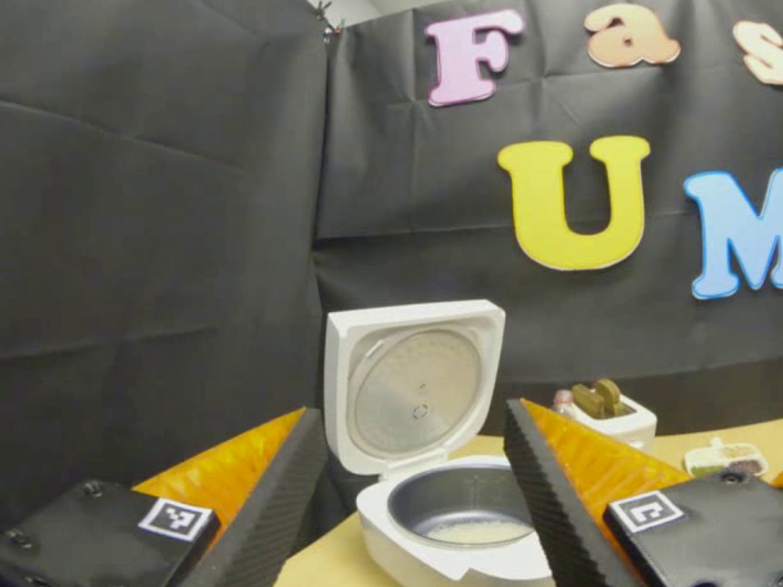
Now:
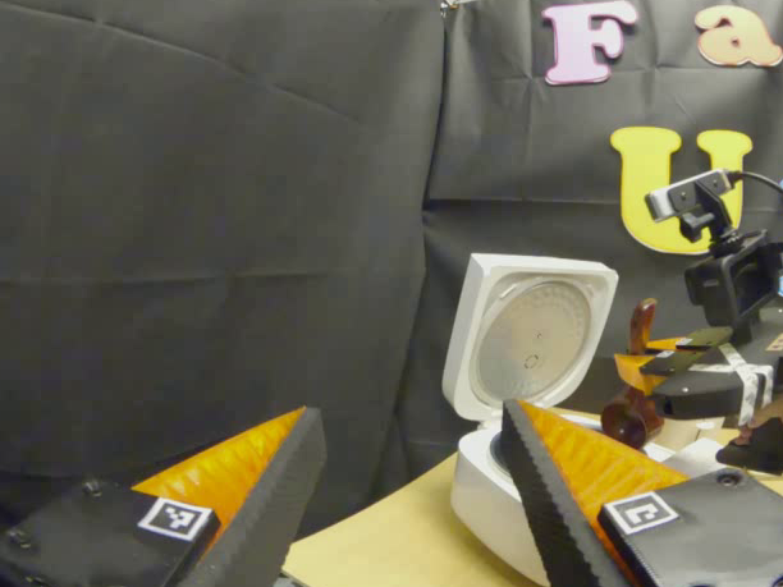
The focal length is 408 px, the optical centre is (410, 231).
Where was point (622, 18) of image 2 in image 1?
[507, 28]
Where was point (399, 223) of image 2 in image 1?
[288, 267]
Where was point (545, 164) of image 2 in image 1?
[432, 191]
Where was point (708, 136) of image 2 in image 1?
[602, 144]
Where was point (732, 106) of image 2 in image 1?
[626, 110]
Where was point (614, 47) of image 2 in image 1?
[499, 60]
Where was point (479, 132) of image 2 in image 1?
[364, 163]
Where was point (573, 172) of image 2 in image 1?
[462, 196]
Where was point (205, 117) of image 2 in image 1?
[67, 178]
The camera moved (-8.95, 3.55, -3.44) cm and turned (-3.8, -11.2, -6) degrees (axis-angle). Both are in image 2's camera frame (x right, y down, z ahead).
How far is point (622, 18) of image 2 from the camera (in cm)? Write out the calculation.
Same point in image 1: (507, 28)
Lens distortion: too large to triangulate
Depth ≈ 95.4 cm
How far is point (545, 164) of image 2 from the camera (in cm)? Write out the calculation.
Same point in image 1: (432, 191)
Lens distortion: too large to triangulate
Depth ≈ 103.7 cm
